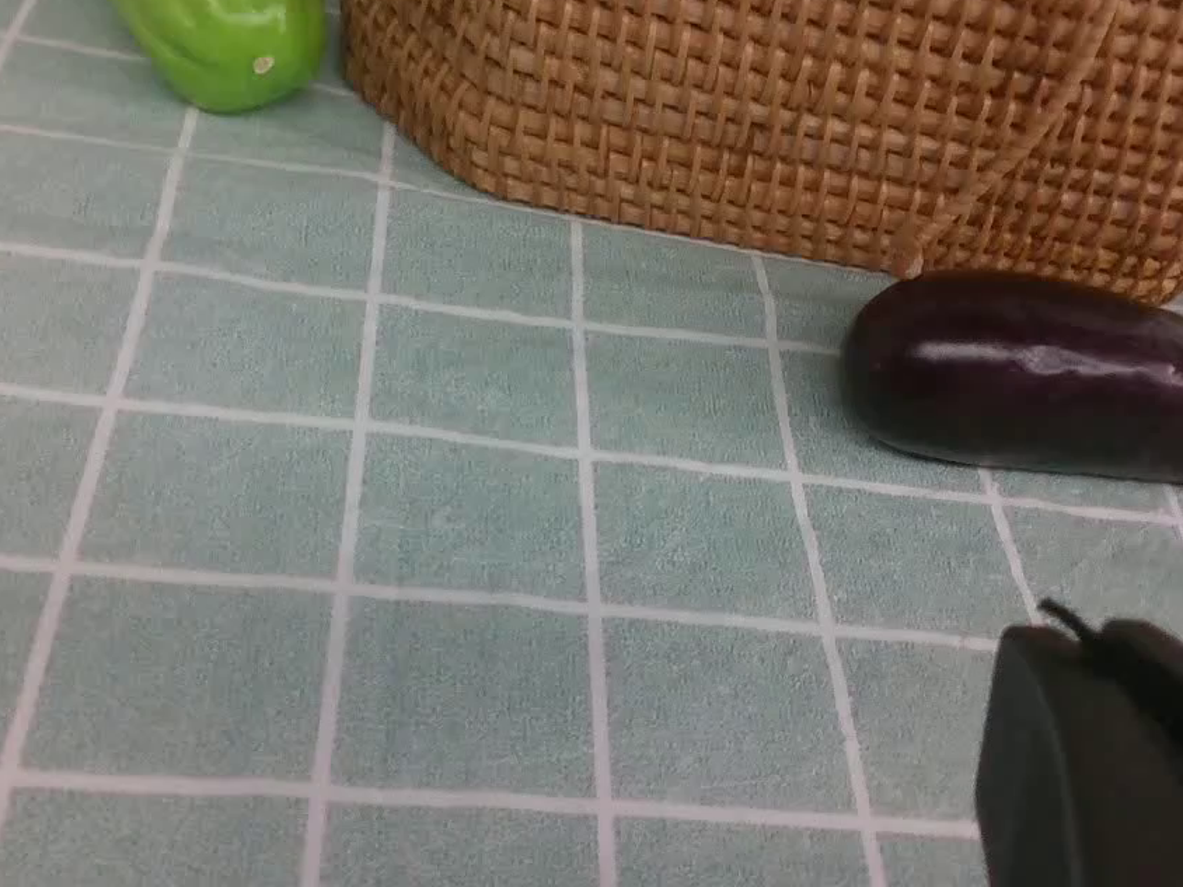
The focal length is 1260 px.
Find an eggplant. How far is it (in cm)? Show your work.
Pixel: (1126, 398)
Opposite edges: (1152, 481), (1178, 313)
Size in the image = √((1178 − 1152)² + (481 − 313)²) = 170 px
Physical size ≈ 4.0 cm
Distance = focal length × physical size / size in the image = 1260 × 4.0 / 170 = 29.6 cm
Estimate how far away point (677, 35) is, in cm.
29.2
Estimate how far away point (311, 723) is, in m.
0.216
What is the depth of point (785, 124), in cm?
30.7
